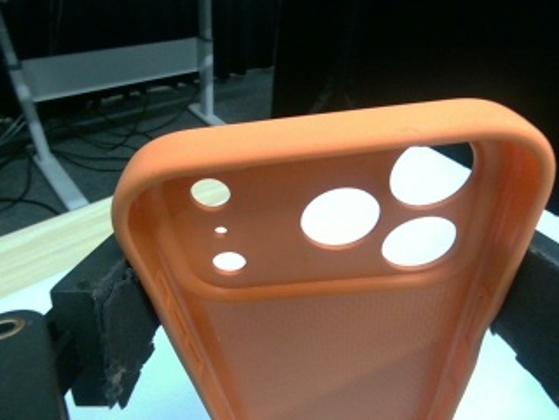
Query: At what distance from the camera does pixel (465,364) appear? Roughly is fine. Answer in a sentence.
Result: Pixel (465,364) is at a depth of 90 mm.
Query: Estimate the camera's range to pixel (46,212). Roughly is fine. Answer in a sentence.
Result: The camera is separated from pixel (46,212) by 1327 mm.
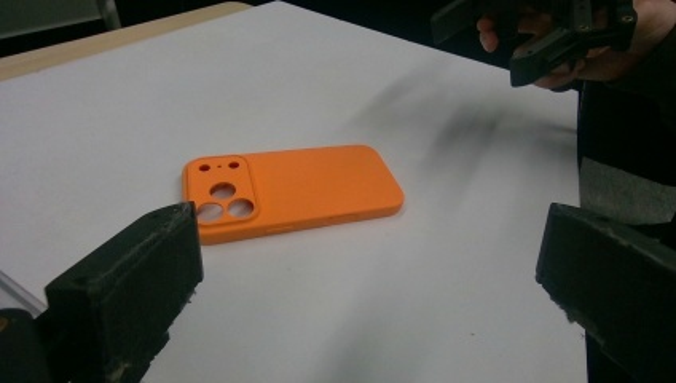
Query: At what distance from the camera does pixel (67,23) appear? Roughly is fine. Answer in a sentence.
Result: Pixel (67,23) is at a depth of 1421 mm.
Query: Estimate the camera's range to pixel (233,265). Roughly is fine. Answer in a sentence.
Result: The camera is separated from pixel (233,265) by 207 mm.
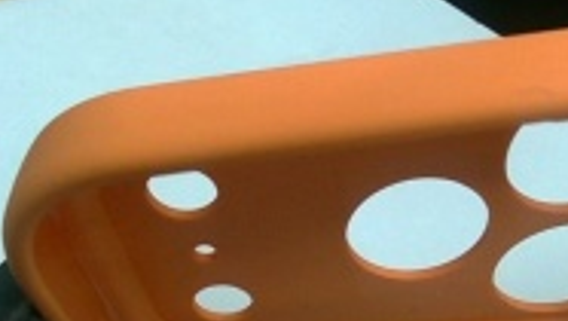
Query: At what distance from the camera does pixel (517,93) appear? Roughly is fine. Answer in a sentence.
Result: Pixel (517,93) is at a depth of 57 mm.
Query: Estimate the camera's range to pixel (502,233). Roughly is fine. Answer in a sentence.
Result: The camera is separated from pixel (502,233) by 74 mm.
